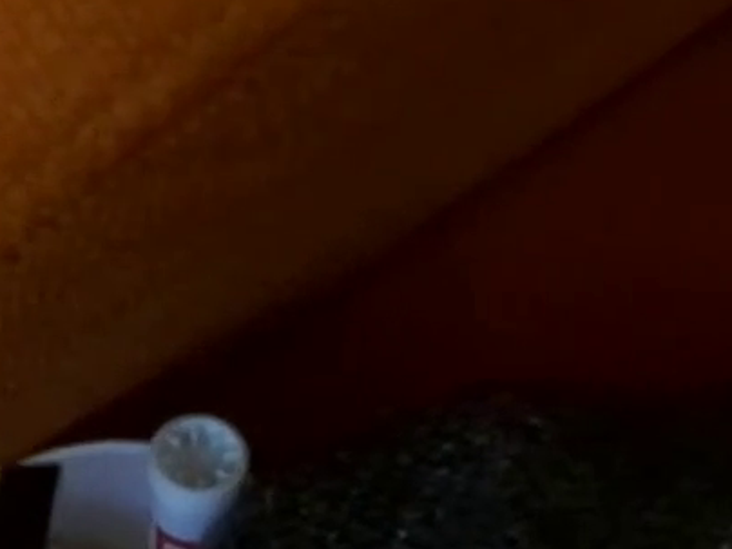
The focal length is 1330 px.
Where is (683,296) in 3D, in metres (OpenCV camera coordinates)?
(0.071, 0.005, 0.314)

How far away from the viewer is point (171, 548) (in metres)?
0.247

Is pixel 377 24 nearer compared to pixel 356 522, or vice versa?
pixel 377 24

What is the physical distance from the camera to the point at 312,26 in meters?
0.152

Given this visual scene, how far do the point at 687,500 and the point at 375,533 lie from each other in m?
0.052

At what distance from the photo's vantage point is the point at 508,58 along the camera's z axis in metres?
0.218

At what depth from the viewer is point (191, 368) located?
1.051ft

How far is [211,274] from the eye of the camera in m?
0.219

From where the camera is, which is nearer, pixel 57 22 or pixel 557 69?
pixel 57 22

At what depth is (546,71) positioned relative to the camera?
0.816 ft

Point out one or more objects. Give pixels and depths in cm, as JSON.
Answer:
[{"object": "round white paper cup", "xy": [100, 524], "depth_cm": 26.2}]

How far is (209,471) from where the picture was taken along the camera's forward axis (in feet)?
0.777

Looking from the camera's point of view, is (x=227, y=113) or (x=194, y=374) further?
(x=194, y=374)

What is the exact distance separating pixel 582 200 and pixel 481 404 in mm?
86

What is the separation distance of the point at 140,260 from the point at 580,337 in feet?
0.523

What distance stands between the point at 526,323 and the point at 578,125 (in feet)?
0.157

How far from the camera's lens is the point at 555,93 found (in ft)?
0.904

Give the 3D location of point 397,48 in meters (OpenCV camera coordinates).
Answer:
(0.003, -0.028, 0.169)
